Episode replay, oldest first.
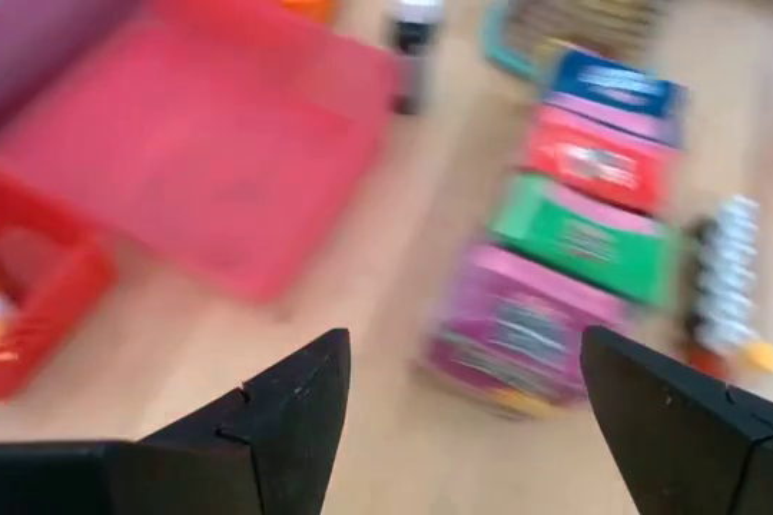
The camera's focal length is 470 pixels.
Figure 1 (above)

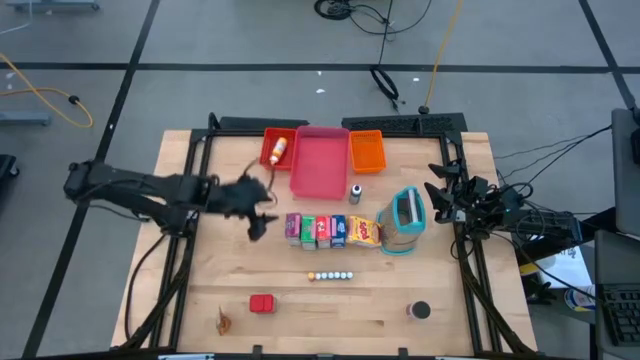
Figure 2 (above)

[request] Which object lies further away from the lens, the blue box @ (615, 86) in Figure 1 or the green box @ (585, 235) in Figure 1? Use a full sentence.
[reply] Checking the blue box @ (615, 86) in Figure 1 against the green box @ (585, 235) in Figure 1, the farther from the camera turns out to be the blue box.
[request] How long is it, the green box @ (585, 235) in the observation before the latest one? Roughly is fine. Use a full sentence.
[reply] Based on the photo, the length of the green box @ (585, 235) in the observation before the latest one is estimated at 7 centimetres.
